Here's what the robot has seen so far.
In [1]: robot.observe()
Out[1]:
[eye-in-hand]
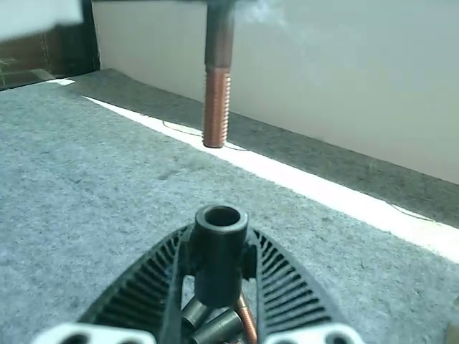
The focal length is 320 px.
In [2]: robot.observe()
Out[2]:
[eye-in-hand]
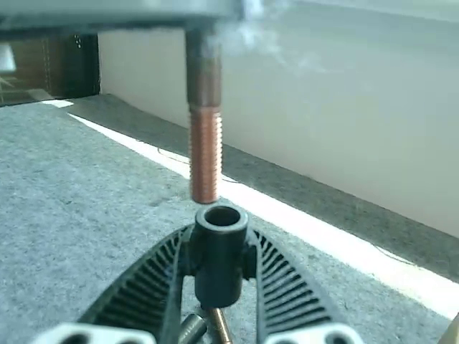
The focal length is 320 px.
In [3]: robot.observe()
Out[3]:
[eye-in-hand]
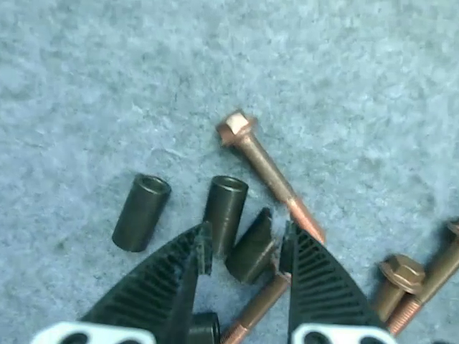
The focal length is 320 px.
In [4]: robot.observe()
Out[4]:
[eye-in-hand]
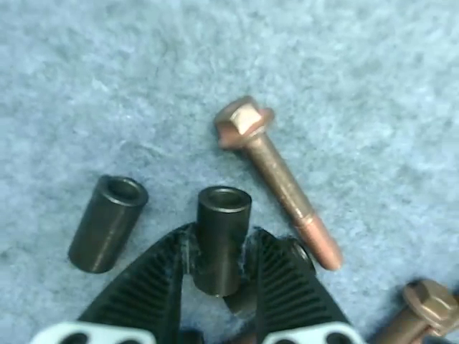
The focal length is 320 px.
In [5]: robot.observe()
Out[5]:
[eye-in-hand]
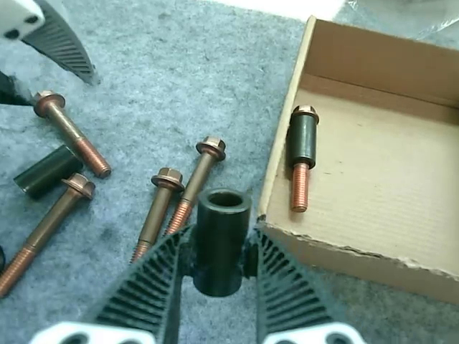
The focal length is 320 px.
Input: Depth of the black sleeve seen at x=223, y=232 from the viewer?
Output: 11.0 cm.
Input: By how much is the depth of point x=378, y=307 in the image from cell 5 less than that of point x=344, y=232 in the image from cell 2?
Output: 21.7 cm.
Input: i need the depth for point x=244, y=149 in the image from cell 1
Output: 45.9 cm.
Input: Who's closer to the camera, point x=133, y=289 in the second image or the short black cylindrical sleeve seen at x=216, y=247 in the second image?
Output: Point x=133, y=289 in the second image.
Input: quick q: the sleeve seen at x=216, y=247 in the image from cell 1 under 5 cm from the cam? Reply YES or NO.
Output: NO.
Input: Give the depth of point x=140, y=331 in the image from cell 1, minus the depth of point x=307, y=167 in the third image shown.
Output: -7.9 cm.
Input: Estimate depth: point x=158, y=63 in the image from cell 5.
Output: 25.8 cm.
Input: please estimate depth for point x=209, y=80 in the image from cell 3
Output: 14.8 cm.
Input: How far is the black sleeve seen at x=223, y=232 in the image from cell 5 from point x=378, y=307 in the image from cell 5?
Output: 12.2 cm.
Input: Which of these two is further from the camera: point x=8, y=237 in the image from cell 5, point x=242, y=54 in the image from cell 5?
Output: Point x=242, y=54 in the image from cell 5.
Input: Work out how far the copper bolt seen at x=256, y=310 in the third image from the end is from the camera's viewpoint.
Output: 16.4 cm.
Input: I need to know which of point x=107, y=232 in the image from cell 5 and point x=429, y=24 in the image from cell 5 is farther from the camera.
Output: Point x=429, y=24 in the image from cell 5.
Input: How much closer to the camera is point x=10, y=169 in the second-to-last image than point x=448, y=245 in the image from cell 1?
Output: 19.9 cm.
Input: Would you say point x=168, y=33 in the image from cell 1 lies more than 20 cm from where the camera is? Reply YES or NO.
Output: YES.
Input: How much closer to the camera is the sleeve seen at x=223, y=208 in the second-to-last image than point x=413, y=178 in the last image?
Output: 11.8 cm.
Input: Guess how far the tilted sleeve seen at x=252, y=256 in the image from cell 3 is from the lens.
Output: 15.1 cm.
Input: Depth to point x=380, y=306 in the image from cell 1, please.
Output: 25.5 cm.
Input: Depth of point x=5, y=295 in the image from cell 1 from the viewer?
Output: 24.0 cm.
